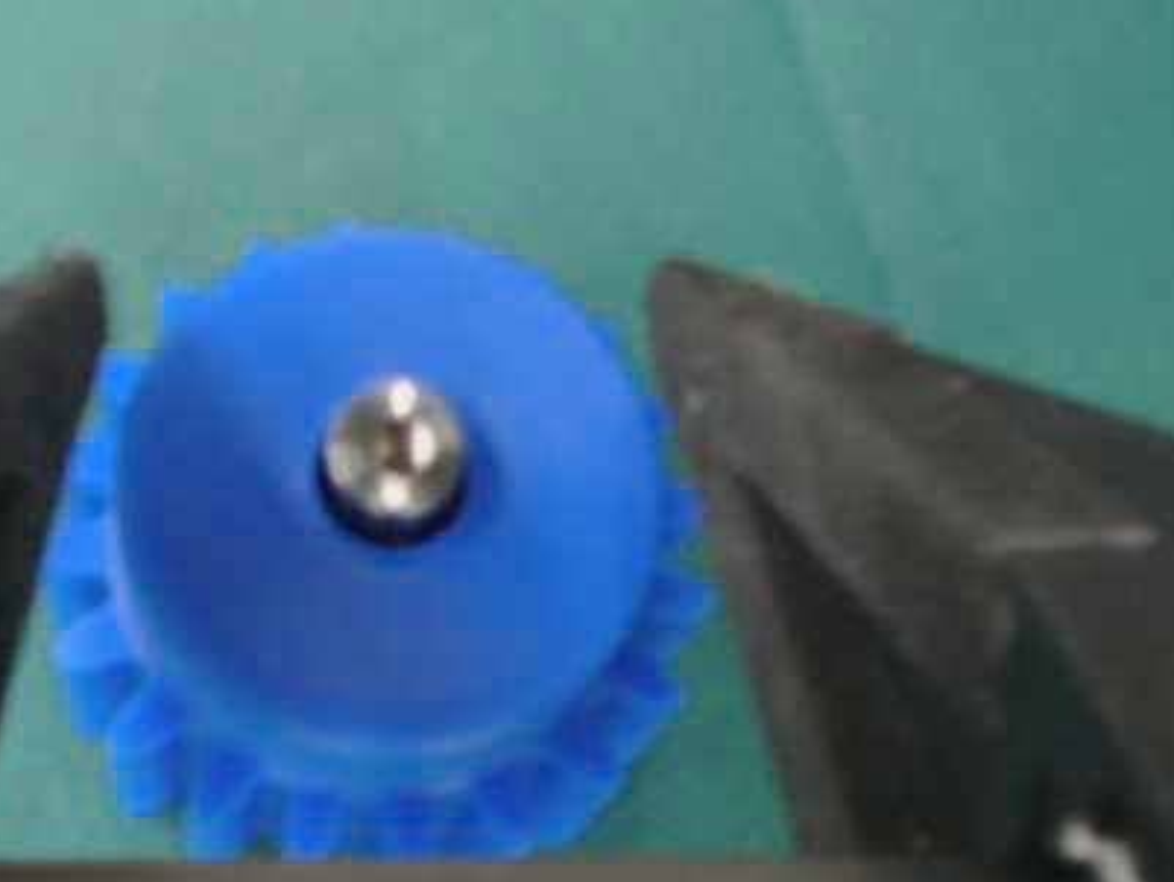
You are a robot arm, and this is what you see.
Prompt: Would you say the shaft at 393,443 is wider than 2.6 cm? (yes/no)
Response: No.

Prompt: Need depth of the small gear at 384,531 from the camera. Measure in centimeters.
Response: ~16.2 cm.

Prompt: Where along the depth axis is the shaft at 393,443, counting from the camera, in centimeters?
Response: ~16.3 cm.

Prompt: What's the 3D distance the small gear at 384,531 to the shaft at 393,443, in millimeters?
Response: ~7 mm.

